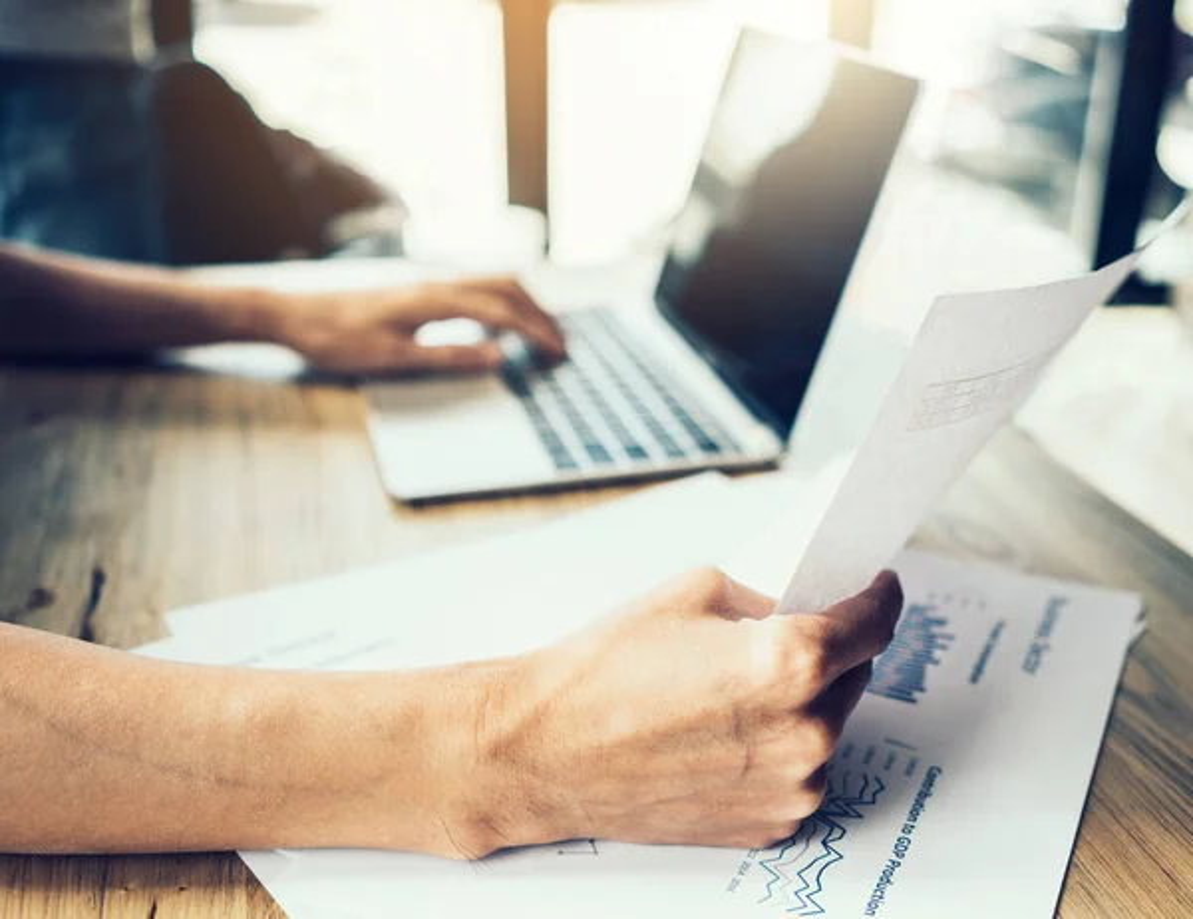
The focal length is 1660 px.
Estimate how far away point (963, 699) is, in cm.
55.4
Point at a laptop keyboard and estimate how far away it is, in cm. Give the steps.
Pixel: (611, 402)
Endpoints: (508, 355), (736, 454)
Apparent size = sqrt((736 - 508)**2 + (454 - 355)**2) = 249 px
Actual size ~ 11.8 cm
Distance from the camera = focal length * actual size / apparent size = 1660 * 11.8 / 249 = 78.7 cm
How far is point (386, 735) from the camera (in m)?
0.499
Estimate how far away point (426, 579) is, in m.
0.628
